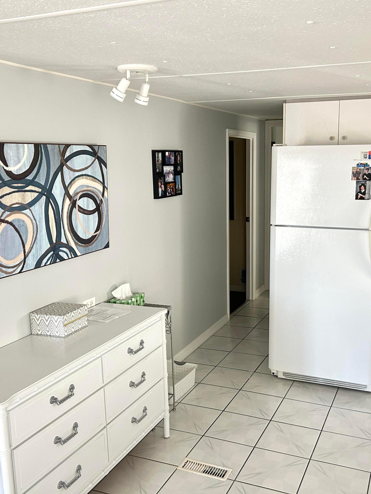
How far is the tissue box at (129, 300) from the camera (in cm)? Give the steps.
Edges: (107, 301), (145, 301)
Physical size ≈ 23.7 cm
Size in pixels = 145 − 107 = 38 px
Focal length ≈ 500 px
Depth = focal length × physical size / size in pixels = 500 × 23.7 / 38 = 311.8 cm
